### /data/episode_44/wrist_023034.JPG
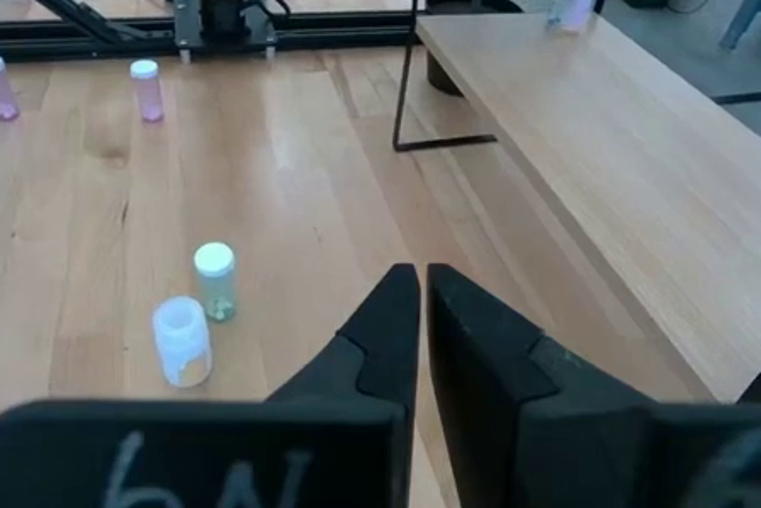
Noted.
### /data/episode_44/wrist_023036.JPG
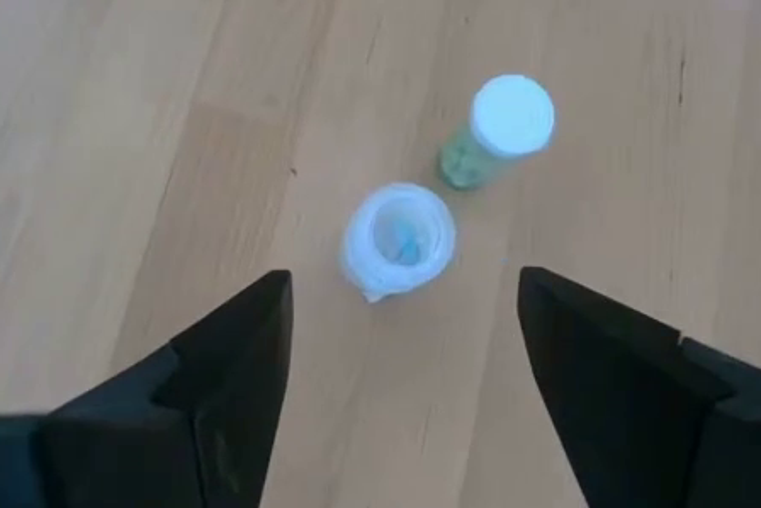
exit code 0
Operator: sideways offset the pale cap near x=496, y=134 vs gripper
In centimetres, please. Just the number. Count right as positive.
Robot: +3.1
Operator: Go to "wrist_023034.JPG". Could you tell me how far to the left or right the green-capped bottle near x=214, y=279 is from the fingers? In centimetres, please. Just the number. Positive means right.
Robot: -11.5
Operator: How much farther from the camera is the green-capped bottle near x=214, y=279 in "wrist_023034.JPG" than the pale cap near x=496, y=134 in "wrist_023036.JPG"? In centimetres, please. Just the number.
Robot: 21.2
